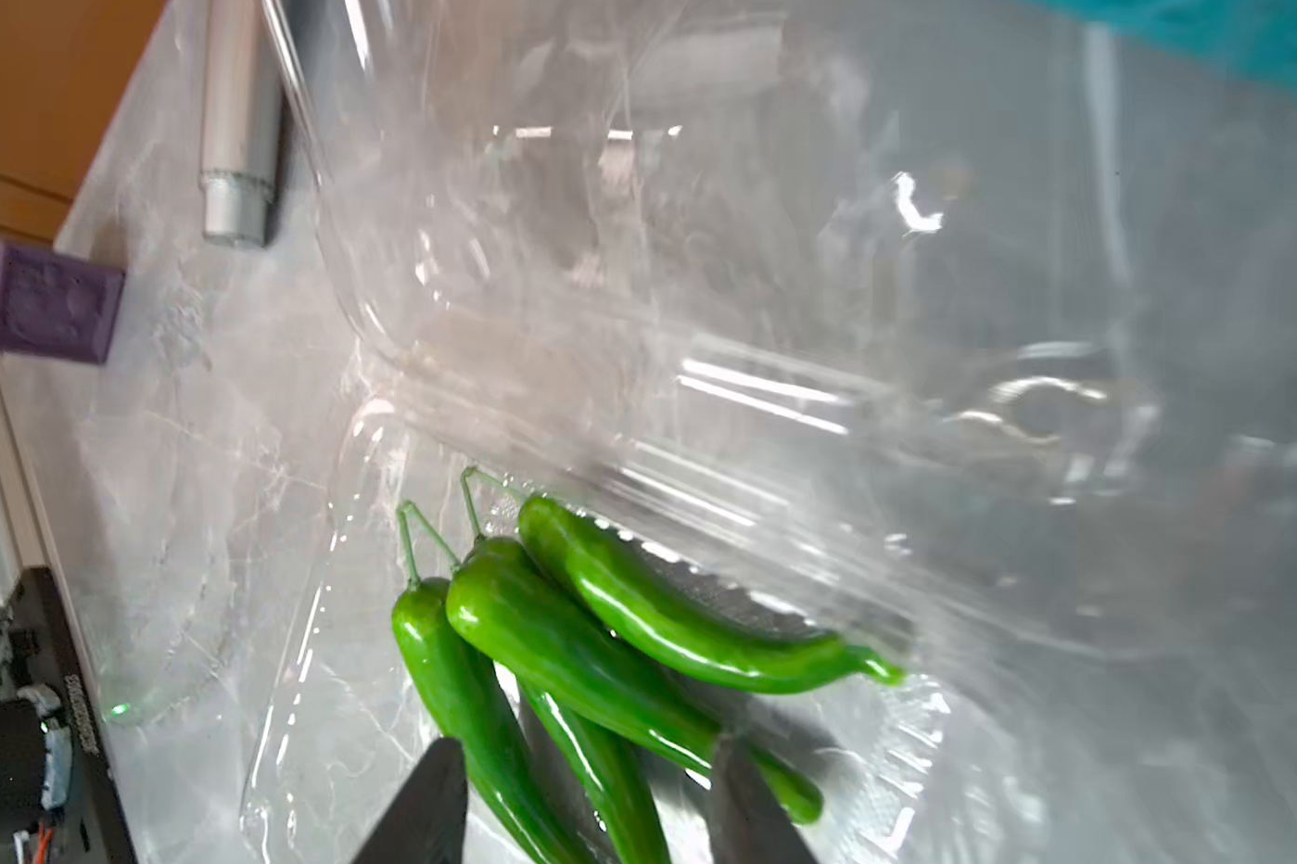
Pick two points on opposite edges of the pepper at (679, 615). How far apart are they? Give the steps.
Actual size ≈ 8.5 cm
Opposite edges: (522, 541), (825, 684)
Size in pixels = √((825 − 522)² + (684 − 541)²) = 335 px
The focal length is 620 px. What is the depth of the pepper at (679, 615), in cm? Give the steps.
Depth = focal length × actual size / size in pixels = 620 × 8.5 / 335 = 15.7 cm
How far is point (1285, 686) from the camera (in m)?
0.119
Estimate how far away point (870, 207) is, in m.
0.166
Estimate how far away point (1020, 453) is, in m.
0.143
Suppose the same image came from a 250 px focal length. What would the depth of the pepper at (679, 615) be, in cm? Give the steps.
Depth = focal length × actual size / size in pixels = 250 × 8.5 / 335 = 6.3 cm
